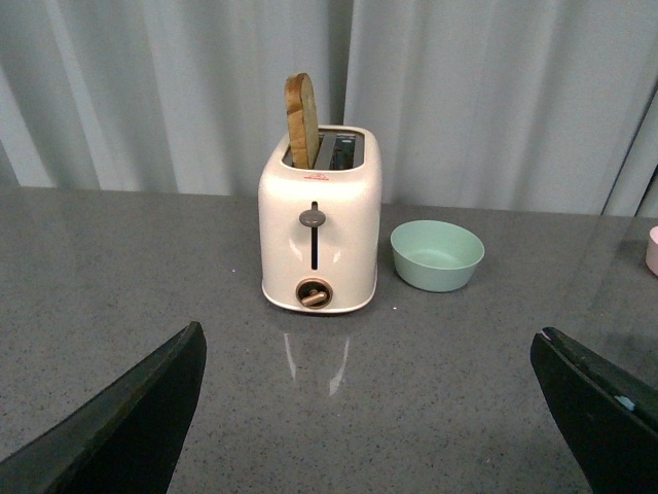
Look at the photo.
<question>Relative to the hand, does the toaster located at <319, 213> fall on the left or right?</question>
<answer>left</answer>
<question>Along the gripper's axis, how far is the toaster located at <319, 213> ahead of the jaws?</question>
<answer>roughly 27.0 centimetres</answer>
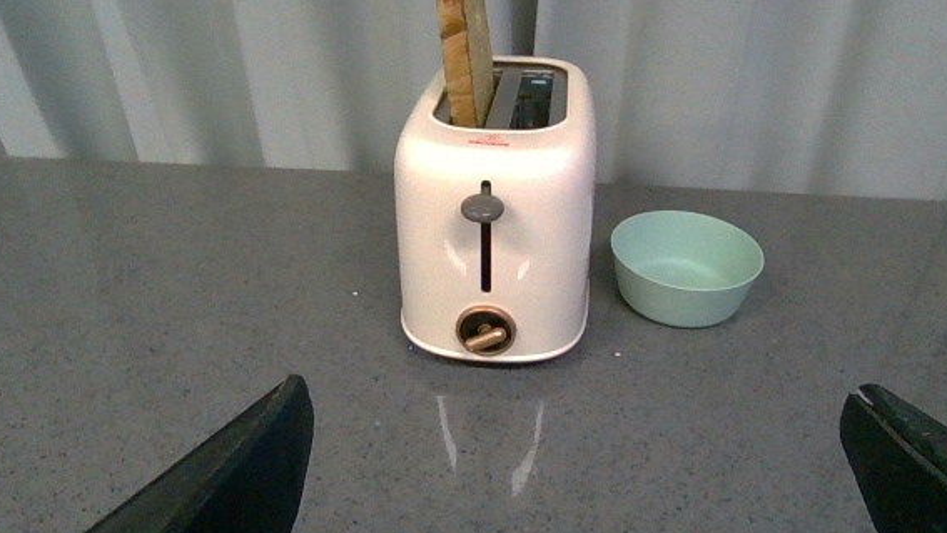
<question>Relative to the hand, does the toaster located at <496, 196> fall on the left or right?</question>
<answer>left</answer>
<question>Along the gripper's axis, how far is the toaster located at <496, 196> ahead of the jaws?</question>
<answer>roughly 27.5 centimetres</answer>
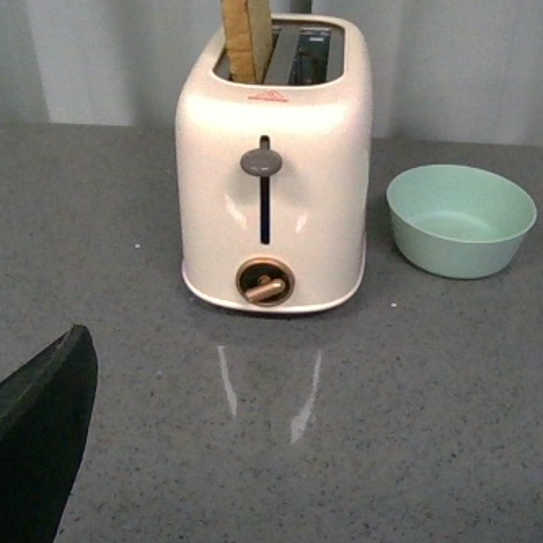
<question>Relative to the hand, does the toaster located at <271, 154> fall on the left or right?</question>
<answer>left</answer>
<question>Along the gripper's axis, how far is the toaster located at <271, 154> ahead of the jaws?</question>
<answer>roughly 26.7 centimetres</answer>
